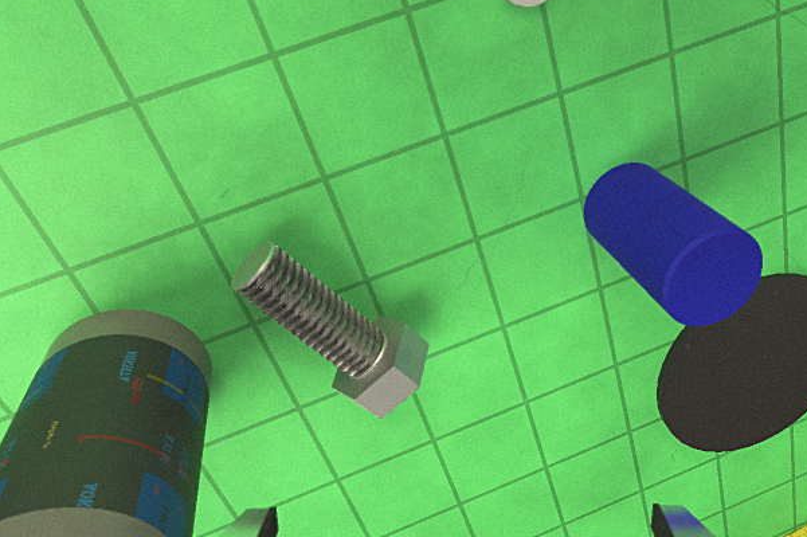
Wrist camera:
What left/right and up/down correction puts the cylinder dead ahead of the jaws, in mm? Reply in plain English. Lining the jaws up with the cylinder requires a translation of 64 millimetres to the right and 40 millimetres up.
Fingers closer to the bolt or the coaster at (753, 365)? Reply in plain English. In the comparison of the coaster at (753, 365) and the bolt, the gripper's nearest is the bolt.
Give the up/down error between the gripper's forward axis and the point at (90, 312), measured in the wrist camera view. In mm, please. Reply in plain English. In the wrist camera image, the vertical offset of the point at (90, 312) from the gripper's pointing line is 12 millimetres up.
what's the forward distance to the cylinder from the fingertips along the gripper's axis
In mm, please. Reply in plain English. Moving straight along its axis, the tool tip reaches the level of the cylinder after 68 millimetres.
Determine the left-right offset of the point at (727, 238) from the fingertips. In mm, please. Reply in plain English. For the fingers to line up with the point at (727, 238), the hand should shift 79 millimetres to the right.
